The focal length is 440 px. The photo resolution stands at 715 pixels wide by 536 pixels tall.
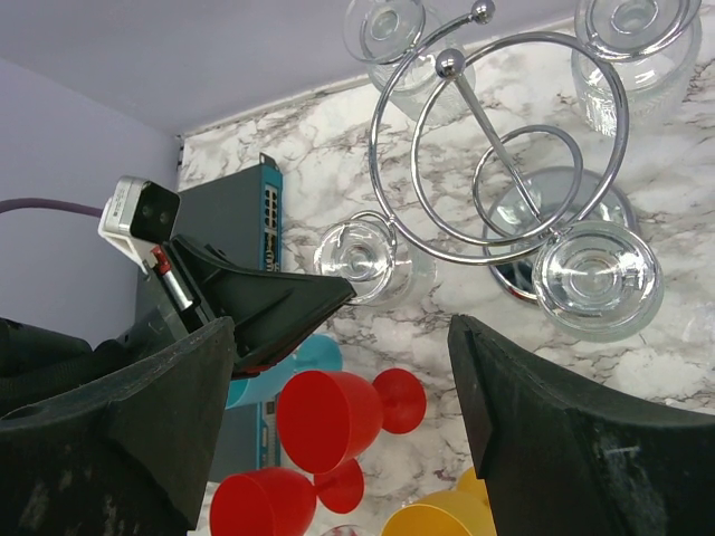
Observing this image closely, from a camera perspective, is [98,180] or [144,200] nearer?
[144,200]

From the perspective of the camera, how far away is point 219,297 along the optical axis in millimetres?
288

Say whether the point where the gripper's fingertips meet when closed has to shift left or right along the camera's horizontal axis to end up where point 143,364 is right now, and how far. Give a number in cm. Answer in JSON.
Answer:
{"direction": "left", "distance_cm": 4.5}

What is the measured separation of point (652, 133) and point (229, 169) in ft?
1.956

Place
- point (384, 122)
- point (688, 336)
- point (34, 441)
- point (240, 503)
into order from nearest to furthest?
point (34, 441) < point (688, 336) < point (240, 503) < point (384, 122)

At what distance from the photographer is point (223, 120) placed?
76.5 centimetres

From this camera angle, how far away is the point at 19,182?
2.085 ft

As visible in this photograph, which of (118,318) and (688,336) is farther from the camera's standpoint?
(118,318)

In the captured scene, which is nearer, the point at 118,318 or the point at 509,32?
the point at 509,32

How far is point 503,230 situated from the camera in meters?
0.463

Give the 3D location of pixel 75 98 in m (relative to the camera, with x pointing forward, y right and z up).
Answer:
(0.705, -0.465, 0.281)

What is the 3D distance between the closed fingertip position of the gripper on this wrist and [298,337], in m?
0.147

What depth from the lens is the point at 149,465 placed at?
0.294 ft

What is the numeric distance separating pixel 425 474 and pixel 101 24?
677 millimetres

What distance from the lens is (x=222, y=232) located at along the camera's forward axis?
25.68 inches

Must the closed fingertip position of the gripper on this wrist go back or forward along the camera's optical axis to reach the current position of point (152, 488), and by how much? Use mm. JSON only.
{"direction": "back", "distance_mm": 58}

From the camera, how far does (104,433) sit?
0.244 feet

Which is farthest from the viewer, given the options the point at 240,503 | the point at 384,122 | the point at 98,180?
the point at 98,180

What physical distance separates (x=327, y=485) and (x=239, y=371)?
33.9 centimetres

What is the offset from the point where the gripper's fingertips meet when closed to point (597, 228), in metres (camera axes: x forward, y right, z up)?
(0.071, 0.125, 0.041)

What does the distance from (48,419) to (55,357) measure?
0.221 m

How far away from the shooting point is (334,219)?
0.605m

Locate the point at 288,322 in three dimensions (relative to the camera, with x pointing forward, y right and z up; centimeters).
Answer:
(27.8, -4.6, -3.2)

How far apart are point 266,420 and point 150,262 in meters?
0.352

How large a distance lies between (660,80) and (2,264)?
0.780 meters

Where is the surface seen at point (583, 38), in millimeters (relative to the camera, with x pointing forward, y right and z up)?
(240, 123, 129)

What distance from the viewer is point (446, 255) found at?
0.857ft
